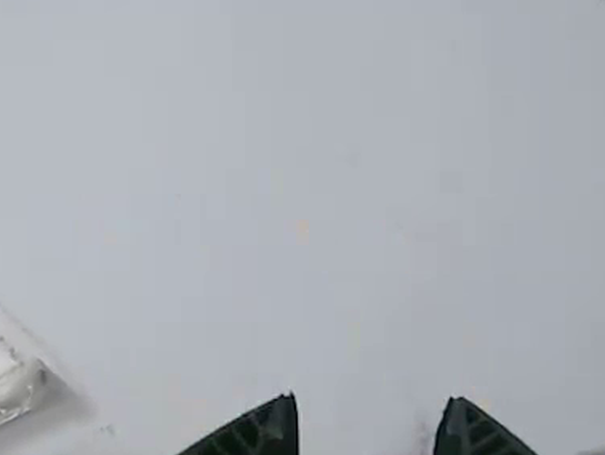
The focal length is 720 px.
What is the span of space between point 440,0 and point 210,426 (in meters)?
0.394

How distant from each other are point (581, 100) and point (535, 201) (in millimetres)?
64

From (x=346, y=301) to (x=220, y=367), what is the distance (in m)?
0.131

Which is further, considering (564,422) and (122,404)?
(122,404)

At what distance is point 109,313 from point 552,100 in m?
0.362

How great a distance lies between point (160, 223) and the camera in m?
0.506

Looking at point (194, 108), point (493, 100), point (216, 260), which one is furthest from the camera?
point (216, 260)

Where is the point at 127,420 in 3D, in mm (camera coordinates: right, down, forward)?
(-152, 168, 630)

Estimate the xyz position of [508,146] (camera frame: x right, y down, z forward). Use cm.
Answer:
(11.6, -4.6, 40.3)

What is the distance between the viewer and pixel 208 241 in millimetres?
501

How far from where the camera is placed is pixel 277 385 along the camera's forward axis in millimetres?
556

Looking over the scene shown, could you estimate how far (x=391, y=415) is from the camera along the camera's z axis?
21.16 inches

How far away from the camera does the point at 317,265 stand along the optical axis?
48.5 cm

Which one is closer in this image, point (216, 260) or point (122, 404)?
point (216, 260)

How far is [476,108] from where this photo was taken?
1.305ft

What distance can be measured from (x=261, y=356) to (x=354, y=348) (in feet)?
0.248

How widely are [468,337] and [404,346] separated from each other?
47 mm

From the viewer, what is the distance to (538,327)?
45.8cm

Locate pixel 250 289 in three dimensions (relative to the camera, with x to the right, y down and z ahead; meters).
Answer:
(-0.037, 0.044, 0.513)

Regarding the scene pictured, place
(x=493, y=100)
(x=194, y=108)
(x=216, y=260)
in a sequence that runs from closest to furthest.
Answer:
(x=493, y=100) < (x=194, y=108) < (x=216, y=260)

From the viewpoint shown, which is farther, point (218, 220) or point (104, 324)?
point (104, 324)

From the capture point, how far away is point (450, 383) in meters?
0.505

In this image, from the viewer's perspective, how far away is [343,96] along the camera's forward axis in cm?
41.8
